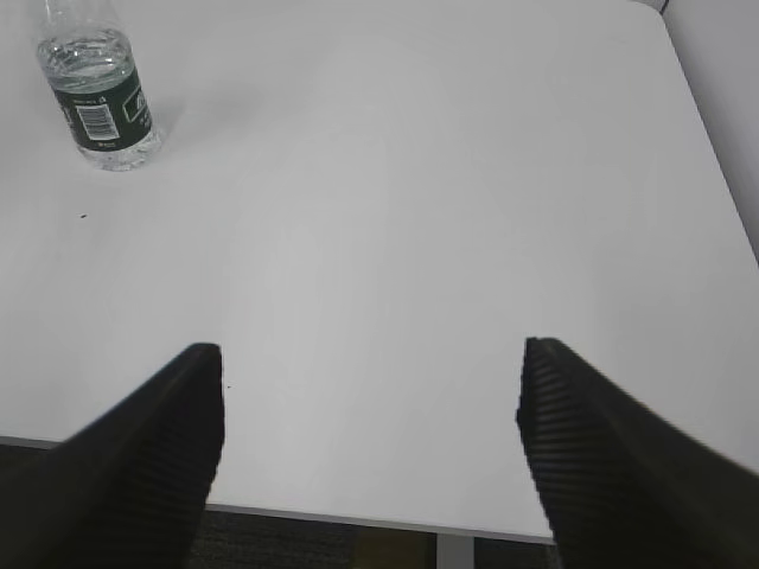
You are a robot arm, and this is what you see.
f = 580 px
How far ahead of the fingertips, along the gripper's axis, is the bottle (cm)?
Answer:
30.6
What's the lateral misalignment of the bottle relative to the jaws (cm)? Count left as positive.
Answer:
18.2
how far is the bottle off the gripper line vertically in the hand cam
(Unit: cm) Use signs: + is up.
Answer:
3.6
